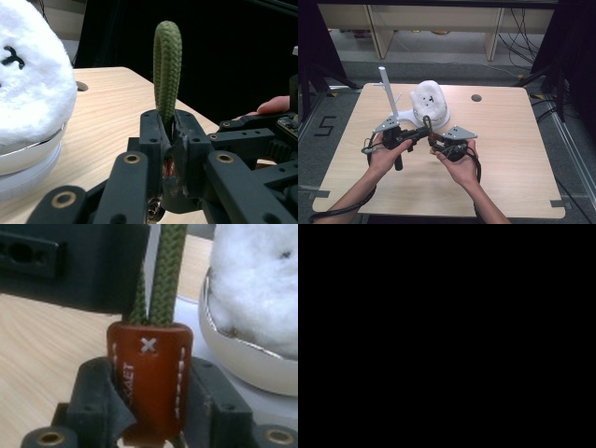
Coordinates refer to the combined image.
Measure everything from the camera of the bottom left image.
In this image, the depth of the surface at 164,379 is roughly 0.08 m.
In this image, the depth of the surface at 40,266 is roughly 0.08 m.
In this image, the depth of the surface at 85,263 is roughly 0.08 m.
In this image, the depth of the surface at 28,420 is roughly 0.26 m.
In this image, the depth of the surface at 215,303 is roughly 0.25 m.
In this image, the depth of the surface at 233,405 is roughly 0.08 m.
